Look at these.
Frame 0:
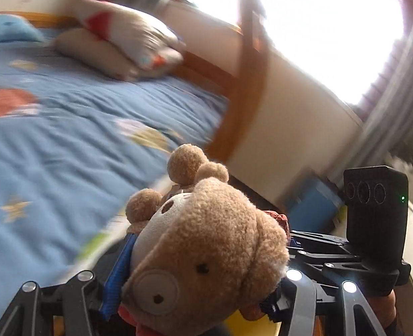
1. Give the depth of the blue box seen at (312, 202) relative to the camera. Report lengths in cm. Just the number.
107.5
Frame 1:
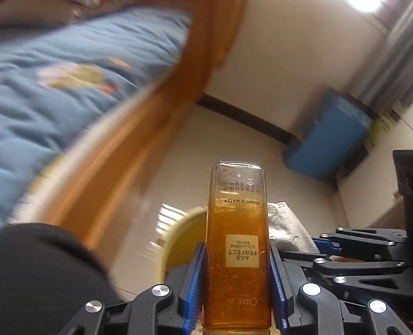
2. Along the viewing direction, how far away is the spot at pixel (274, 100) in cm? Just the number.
115.4
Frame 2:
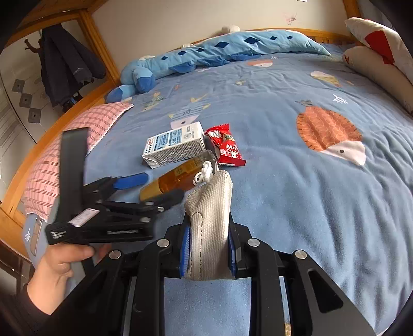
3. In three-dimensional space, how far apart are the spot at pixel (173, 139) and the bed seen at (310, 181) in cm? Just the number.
22.2
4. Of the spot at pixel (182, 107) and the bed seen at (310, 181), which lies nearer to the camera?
bed seen at (310, 181)
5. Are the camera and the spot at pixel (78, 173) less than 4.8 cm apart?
nope
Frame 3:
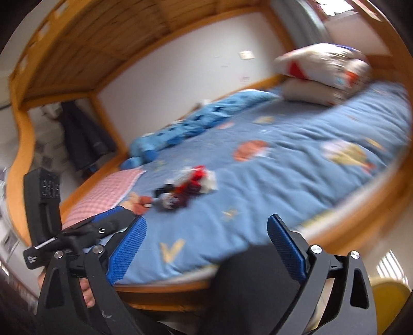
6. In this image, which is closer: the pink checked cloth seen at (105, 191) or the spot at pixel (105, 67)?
pink checked cloth seen at (105, 191)
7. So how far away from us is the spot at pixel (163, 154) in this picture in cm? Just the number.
127.0
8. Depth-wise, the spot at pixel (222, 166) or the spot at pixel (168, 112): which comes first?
spot at pixel (222, 166)
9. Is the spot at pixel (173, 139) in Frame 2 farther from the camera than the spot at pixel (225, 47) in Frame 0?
nope
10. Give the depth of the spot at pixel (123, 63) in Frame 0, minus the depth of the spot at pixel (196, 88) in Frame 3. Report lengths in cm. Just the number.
-64.5
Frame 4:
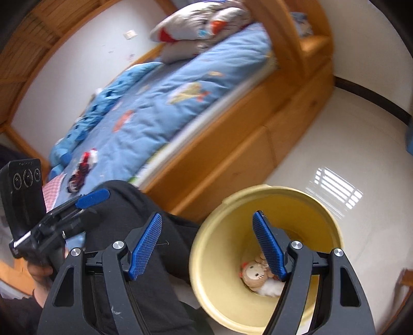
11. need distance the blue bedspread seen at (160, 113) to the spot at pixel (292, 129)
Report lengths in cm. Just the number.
46.4
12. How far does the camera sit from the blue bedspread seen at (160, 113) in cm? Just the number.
39.6
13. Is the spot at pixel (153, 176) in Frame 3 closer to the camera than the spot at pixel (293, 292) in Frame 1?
nope
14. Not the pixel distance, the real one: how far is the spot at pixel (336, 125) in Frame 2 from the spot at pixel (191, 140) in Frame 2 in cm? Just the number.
27.4
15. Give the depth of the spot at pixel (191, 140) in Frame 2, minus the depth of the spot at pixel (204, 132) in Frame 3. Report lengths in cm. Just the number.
-98.7
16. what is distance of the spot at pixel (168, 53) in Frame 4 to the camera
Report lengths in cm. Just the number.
78.0
